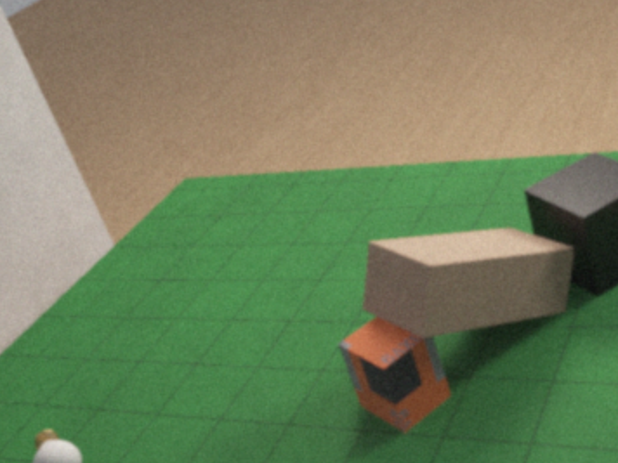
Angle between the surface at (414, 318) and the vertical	26°
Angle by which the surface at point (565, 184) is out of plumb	90°
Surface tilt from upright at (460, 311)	0°
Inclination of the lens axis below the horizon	27°
